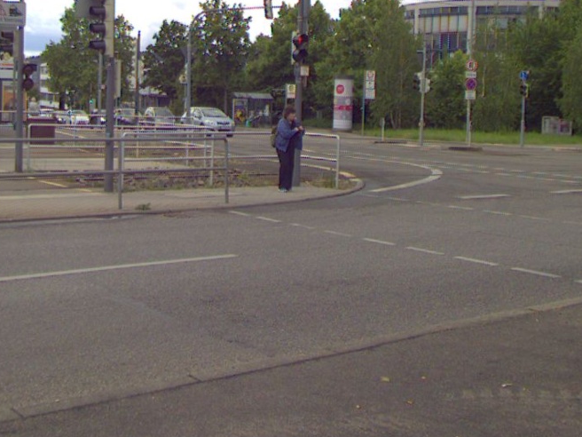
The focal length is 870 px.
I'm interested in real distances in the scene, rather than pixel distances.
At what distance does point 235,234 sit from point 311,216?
209cm

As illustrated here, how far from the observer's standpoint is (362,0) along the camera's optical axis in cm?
7538

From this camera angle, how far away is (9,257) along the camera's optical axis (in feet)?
26.4

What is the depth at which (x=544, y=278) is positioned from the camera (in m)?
8.32

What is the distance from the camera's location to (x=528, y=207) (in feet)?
46.6

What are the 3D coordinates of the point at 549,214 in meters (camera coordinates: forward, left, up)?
(13.40, -3.65, 0.10)

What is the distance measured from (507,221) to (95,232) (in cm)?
560

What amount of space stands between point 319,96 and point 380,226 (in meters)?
66.4

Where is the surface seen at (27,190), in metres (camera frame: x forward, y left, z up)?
(13.75, 4.26, 0.41)

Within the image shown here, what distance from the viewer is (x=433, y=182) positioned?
18.5 m

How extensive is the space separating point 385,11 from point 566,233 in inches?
2101

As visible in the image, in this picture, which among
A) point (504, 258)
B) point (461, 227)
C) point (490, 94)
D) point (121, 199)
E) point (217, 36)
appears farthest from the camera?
point (217, 36)

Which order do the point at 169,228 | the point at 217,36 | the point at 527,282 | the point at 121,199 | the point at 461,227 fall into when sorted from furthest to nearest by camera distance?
the point at 217,36, the point at 121,199, the point at 461,227, the point at 169,228, the point at 527,282

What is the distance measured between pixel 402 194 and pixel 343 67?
51359 mm

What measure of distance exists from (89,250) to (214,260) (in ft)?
4.16

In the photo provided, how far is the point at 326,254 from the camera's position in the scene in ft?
29.5

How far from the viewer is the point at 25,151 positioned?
21711 mm

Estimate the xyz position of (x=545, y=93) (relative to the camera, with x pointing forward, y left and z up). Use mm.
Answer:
(68383, -18647, 9123)

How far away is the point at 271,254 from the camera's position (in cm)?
900

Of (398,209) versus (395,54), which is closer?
(398,209)

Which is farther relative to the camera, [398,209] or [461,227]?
[398,209]

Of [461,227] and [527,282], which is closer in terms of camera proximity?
[527,282]

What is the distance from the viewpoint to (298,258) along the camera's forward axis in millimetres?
8805
